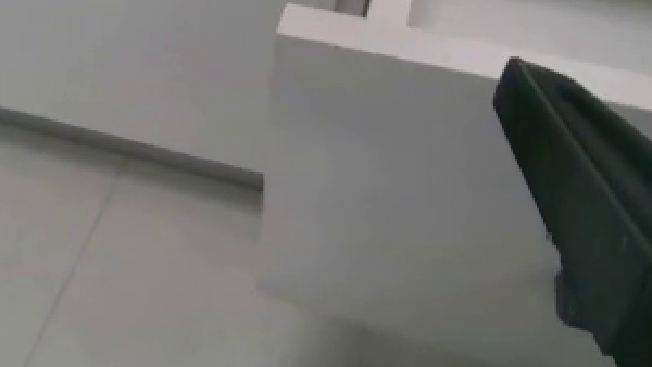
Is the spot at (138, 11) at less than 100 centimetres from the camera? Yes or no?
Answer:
yes
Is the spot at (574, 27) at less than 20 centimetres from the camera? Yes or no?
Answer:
no
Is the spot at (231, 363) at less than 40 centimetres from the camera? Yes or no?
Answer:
no
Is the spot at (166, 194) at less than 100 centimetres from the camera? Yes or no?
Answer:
yes
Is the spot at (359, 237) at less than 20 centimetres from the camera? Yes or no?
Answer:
no
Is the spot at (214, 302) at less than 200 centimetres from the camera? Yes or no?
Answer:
yes
